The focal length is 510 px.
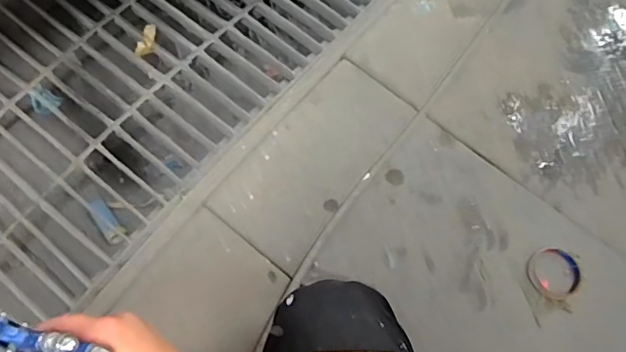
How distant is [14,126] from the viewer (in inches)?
39.84

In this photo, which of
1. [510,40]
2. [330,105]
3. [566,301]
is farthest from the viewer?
[510,40]

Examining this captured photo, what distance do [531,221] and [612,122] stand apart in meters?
0.282

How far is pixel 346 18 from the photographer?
109.3 cm

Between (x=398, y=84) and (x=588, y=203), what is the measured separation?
0.403 m

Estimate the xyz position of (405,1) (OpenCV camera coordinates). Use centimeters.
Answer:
(19.8, -37.4, 109.2)

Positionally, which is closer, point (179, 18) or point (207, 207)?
point (207, 207)

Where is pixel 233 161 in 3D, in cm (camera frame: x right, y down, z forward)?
(-14.1, -2.6, 90.4)

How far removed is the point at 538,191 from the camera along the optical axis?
3.013 feet

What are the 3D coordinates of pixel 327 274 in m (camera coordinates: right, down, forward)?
(0.023, 0.160, 0.832)

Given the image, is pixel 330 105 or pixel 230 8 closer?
pixel 330 105

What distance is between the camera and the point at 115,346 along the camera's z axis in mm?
408

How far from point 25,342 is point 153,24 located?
745 mm

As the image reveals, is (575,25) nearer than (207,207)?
No

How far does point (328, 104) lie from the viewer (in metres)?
0.961

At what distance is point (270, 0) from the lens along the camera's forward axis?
108.2 centimetres

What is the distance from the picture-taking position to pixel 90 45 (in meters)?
0.993

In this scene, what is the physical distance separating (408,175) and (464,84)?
0.240 meters

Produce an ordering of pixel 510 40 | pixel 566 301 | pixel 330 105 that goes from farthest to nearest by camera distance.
pixel 510 40, pixel 330 105, pixel 566 301

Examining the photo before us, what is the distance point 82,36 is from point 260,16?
35.6cm

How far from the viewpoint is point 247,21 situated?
1.044 m

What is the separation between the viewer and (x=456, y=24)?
107.2 cm

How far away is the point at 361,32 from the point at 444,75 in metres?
0.191
